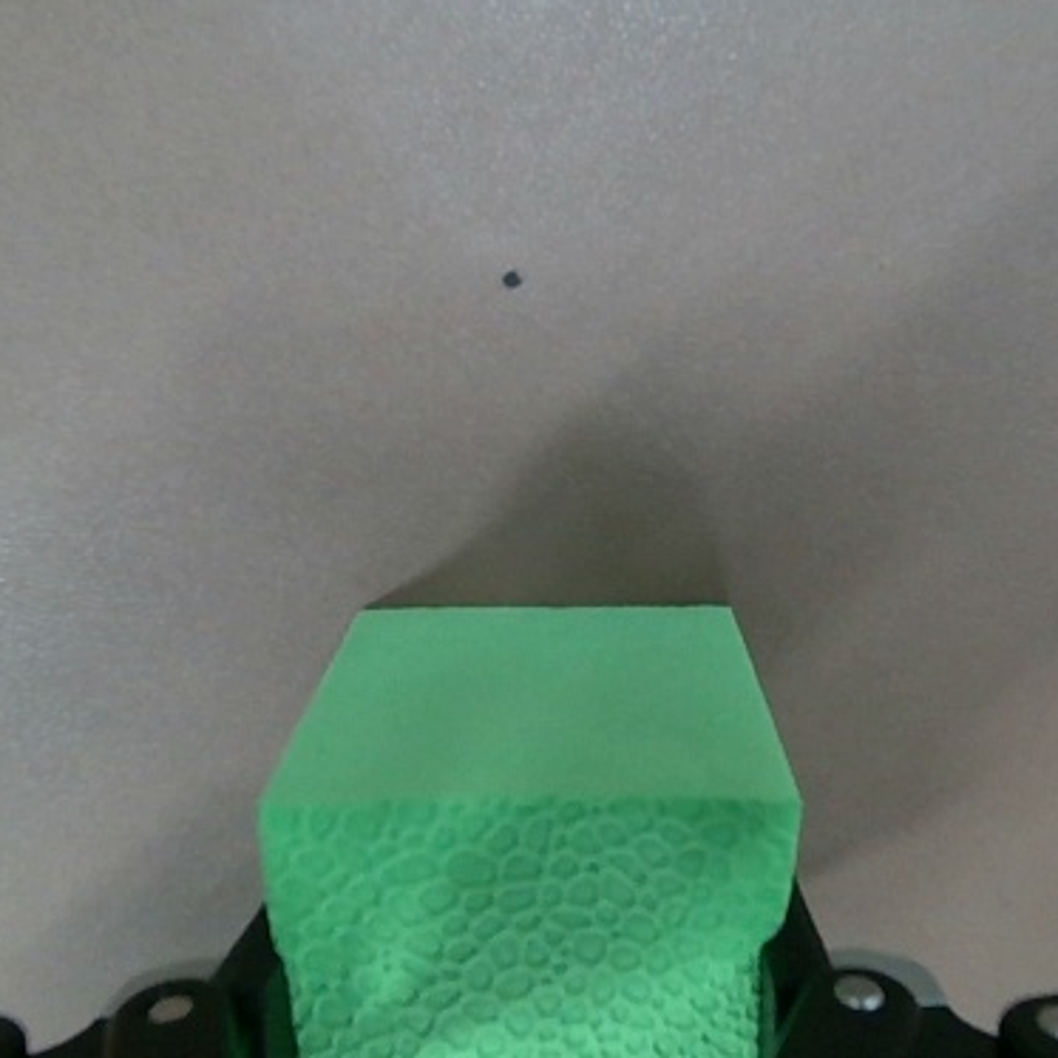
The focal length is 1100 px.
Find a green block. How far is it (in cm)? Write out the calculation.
Pixel: (534, 812)
Edge pixels: (268, 887), (789, 887)
Span in the image = 789 - 268 = 521 px
True span ~ 5.8 cm
Distance from the camera = focal length * true span / span in the image = 1100 * 5.8 / 521 = 12.2 cm
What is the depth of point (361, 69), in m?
0.157
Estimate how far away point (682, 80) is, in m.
0.158
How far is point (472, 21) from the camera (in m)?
0.156
